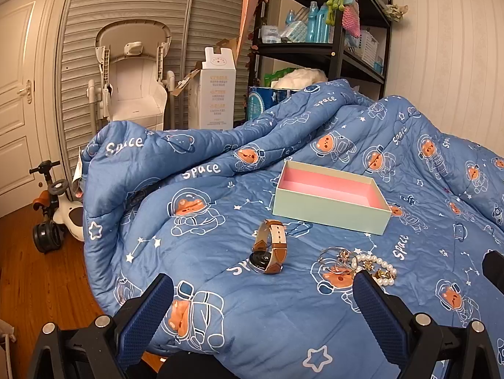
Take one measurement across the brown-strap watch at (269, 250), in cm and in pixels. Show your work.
Real size: about 6.3 cm
Opposite edges: (263, 272), (278, 220)
Size in pixels = sqrt((278 - 263)^2 + (272 - 220)^2) = 54 px
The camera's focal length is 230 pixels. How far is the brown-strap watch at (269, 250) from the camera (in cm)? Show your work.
Distance = focal length * real size / size in pixels = 230 * 6.3 / 54 = 26.8 cm
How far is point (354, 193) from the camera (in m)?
0.477
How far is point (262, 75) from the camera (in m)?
1.858
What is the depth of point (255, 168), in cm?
49.5
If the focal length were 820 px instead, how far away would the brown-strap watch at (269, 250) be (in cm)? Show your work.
Distance = focal length * real size / size in pixels = 820 * 6.3 / 54 = 95.7 cm
